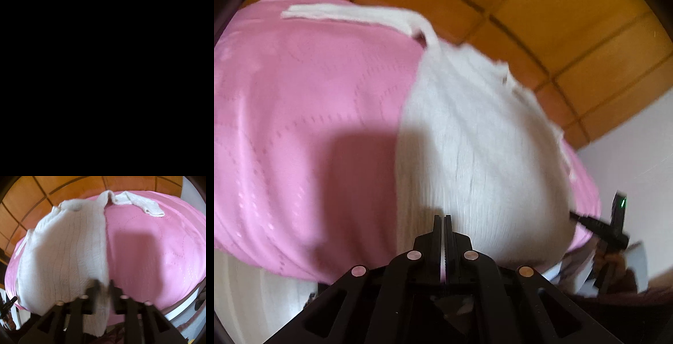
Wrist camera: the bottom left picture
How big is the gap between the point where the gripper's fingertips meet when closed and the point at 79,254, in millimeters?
64

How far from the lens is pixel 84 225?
16.3 cm

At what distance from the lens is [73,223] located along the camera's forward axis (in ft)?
0.565

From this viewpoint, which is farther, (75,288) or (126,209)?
(126,209)

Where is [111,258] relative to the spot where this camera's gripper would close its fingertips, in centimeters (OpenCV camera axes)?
(1.2, -4.1, 0.5)

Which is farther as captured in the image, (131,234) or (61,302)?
(131,234)

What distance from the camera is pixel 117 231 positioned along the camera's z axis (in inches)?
6.21

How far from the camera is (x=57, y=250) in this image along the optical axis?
0.143 meters

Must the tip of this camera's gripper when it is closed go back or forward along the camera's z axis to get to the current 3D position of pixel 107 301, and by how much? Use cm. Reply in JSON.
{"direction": "back", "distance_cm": 2.8}

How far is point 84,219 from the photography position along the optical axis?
17.0cm

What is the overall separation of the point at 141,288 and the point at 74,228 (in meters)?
0.182

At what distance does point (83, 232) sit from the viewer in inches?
6.03

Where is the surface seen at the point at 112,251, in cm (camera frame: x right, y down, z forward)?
(1.6, -1.6, 13.9)

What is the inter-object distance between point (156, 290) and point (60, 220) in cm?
28.2

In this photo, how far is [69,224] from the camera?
6.76 inches

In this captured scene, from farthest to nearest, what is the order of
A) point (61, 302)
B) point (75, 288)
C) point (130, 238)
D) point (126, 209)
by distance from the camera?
point (126, 209), point (130, 238), point (75, 288), point (61, 302)

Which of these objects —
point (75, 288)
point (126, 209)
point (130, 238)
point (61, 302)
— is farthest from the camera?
point (126, 209)

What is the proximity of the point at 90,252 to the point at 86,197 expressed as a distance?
1.401 feet

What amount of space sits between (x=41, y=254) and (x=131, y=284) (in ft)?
0.648

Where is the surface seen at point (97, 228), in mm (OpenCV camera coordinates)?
(-12, -66, 153)

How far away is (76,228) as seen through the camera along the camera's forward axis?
6.37 inches

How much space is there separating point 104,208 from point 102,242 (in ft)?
0.468

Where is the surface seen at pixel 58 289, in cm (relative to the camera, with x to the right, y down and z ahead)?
(-7.3, 4.6, 10.9)

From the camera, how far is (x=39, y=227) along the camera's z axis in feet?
0.663

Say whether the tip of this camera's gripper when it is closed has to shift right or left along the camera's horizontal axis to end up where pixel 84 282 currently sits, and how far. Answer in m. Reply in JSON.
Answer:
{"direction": "left", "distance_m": 0.028}

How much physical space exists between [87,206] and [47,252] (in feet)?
0.547

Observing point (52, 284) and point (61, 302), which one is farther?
point (52, 284)
